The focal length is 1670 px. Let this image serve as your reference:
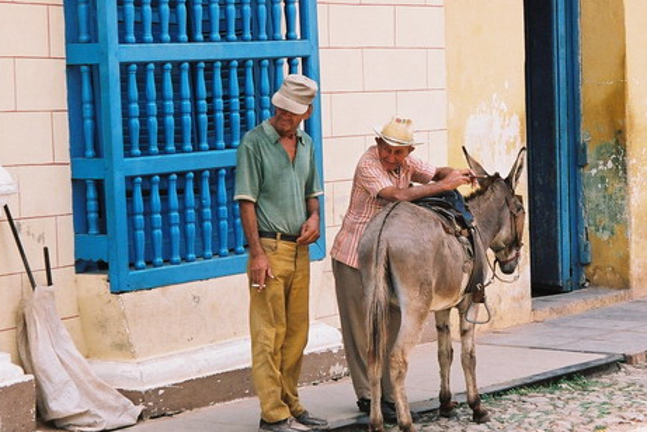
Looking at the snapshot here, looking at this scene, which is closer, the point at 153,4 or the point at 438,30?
the point at 153,4

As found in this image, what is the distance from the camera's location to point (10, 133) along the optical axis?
861cm

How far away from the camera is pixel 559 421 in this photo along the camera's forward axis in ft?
29.0

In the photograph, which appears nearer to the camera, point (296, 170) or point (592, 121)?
point (296, 170)

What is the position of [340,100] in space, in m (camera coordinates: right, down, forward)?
(0.11, -0.73, 10.55)

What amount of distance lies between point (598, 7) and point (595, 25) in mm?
145

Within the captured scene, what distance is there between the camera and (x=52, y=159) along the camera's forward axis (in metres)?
8.85

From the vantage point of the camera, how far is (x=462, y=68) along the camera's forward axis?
11.6 m

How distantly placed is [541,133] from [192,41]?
4.69 meters

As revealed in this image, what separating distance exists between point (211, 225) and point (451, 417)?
68.3 inches

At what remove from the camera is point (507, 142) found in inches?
473

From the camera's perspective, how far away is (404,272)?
8.21m

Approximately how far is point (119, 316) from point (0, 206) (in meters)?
0.95

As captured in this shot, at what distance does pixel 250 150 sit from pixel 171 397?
158 cm

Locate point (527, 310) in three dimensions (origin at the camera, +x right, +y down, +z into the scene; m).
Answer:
(1.49, 0.69, 12.14)

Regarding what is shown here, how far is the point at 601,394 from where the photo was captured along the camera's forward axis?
9640 millimetres

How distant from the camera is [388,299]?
8.25 metres

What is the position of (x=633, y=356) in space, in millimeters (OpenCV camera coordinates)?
(1975, 898, 10559)

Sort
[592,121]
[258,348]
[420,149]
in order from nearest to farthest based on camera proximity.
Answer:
1. [258,348]
2. [420,149]
3. [592,121]

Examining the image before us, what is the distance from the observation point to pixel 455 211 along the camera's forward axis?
8601mm

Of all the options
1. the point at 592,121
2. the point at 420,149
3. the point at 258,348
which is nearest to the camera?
the point at 258,348

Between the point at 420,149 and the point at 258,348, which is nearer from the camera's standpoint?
the point at 258,348

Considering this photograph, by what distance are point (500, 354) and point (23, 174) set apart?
11.7 ft
